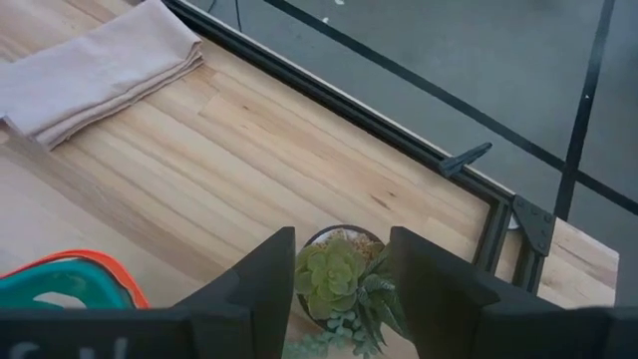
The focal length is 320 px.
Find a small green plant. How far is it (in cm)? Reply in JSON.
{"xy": [331, 264], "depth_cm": 29.1}
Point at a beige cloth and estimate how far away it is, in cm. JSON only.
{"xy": [70, 85], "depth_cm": 38.1}
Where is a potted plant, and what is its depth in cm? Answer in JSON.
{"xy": [344, 284], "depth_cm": 28.4}
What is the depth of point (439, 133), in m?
1.554
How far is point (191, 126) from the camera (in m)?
0.404
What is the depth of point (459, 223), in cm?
41.7
